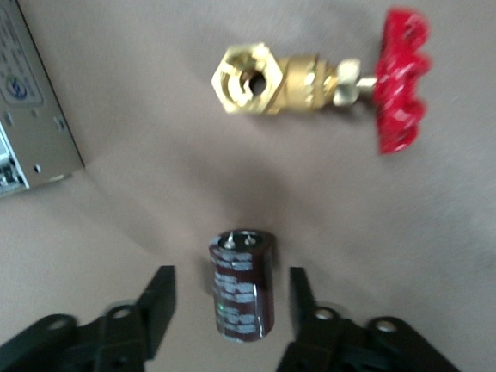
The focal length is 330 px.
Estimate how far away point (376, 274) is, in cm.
16.8
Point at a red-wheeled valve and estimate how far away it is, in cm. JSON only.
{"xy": [318, 88], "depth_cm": 12.4}
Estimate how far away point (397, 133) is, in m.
0.111
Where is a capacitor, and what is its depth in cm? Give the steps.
Location: (242, 296)
Opposite edges: (241, 341), (242, 229)
Size in pixels = √((242 - 241)² + (341 - 229)²) = 112 px
Physical size ≈ 5.1 cm
Distance = focal length × physical size / size in pixels = 330 × 5.1 / 112 = 15.0 cm
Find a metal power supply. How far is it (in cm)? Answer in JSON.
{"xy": [9, 88], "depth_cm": 14.6}
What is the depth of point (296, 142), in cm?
15.9
